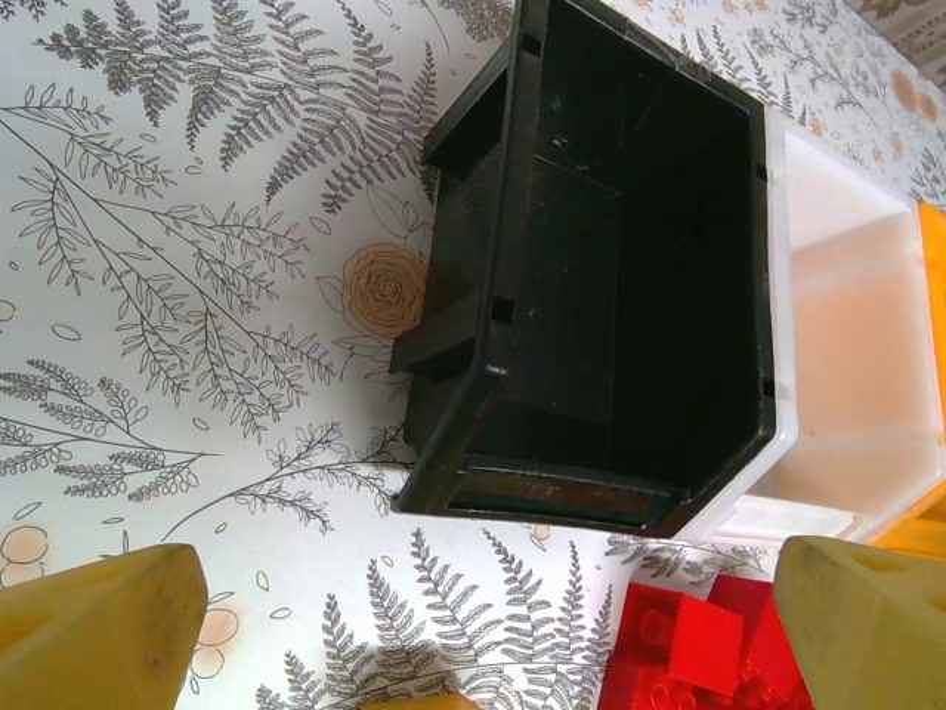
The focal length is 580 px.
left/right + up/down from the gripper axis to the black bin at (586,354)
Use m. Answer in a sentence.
Move the gripper 0.047 meters to the right and 0.043 meters down.
